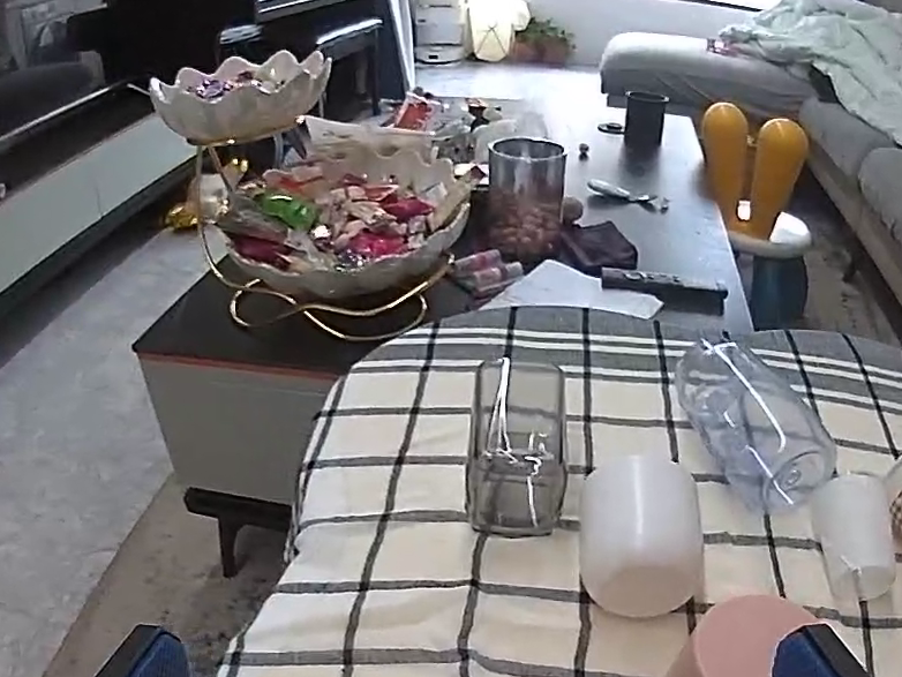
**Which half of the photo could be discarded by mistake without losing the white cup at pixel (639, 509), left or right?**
left

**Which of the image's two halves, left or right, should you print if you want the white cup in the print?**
right

